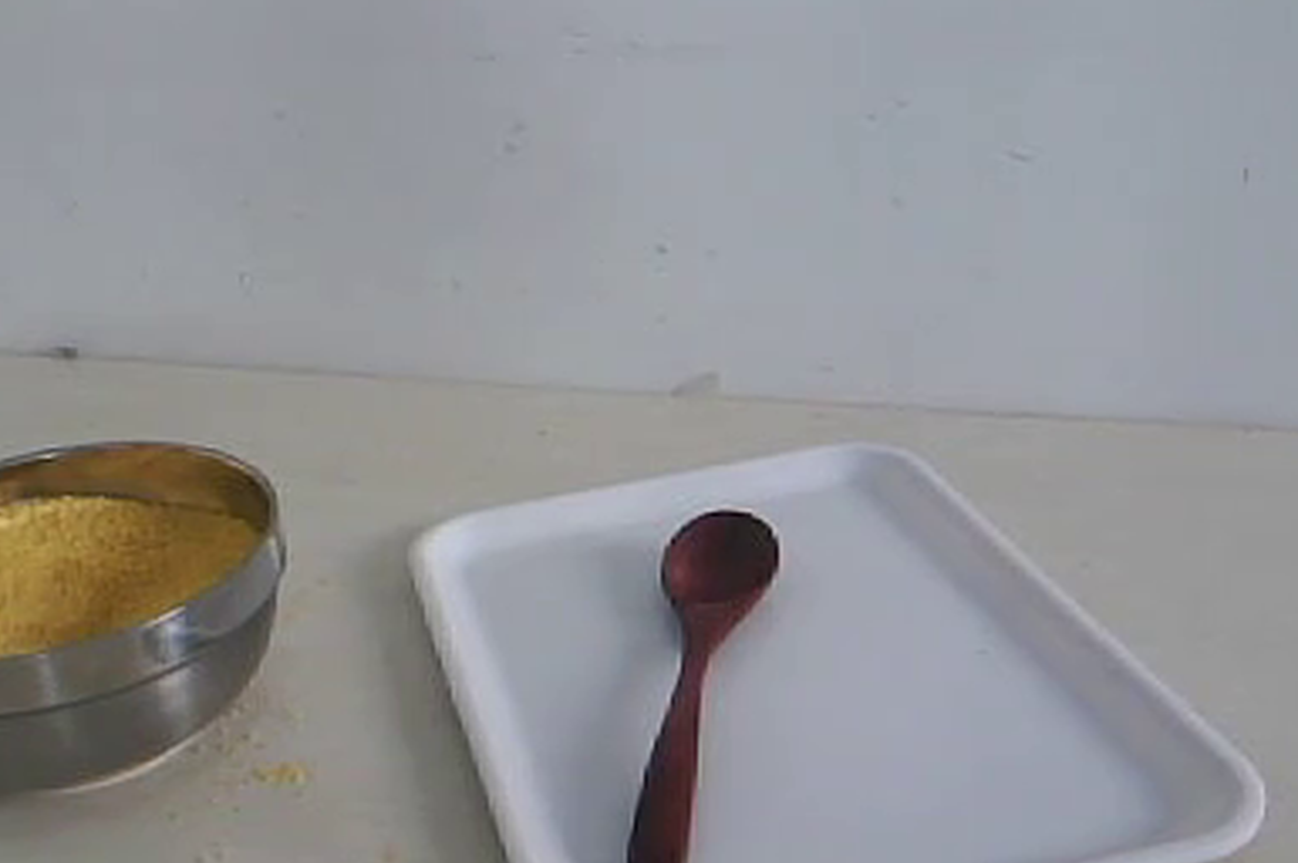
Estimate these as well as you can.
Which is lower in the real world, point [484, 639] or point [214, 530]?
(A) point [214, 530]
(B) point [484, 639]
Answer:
(B) point [484, 639]
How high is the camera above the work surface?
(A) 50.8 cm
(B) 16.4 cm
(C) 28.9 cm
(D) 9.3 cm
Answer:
(C) 28.9 cm
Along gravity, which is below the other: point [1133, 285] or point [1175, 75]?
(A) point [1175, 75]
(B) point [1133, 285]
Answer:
(B) point [1133, 285]
